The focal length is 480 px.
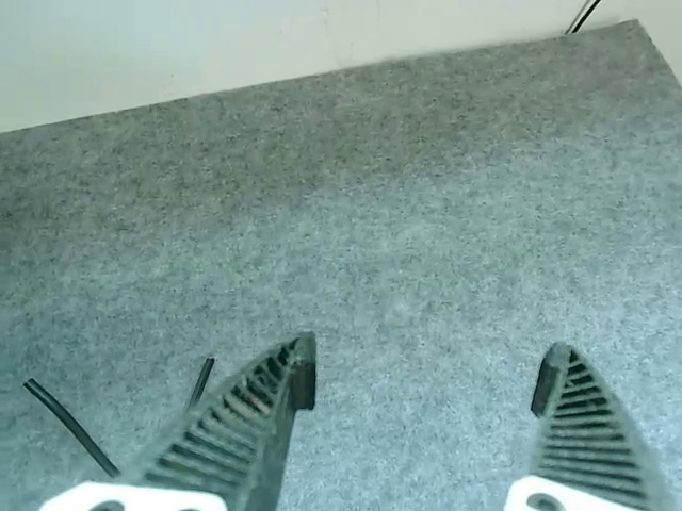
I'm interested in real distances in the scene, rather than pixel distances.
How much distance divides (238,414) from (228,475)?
0.013 meters

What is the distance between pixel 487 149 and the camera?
0.375 meters

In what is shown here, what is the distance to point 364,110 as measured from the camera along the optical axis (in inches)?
14.99

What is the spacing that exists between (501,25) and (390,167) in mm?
164

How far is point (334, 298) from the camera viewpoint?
31.8cm

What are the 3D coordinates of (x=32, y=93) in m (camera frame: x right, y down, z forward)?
(-0.222, -0.112, 0.329)

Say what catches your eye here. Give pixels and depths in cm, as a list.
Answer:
- pale wall (266, 42): 35.1 cm

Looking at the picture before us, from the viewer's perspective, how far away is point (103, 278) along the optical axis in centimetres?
31.2

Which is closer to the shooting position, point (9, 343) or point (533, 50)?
point (9, 343)

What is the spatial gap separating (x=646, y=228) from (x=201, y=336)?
324mm

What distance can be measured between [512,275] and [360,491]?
0.171 m

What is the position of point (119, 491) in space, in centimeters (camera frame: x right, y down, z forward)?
(-3.6, 3.6, 7.3)

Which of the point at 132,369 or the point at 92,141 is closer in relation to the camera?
the point at 132,369

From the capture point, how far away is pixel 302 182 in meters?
0.351

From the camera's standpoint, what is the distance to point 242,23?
332mm

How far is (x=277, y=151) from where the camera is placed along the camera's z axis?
14.16 inches

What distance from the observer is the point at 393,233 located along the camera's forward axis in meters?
0.340

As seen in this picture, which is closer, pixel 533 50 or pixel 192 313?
pixel 192 313
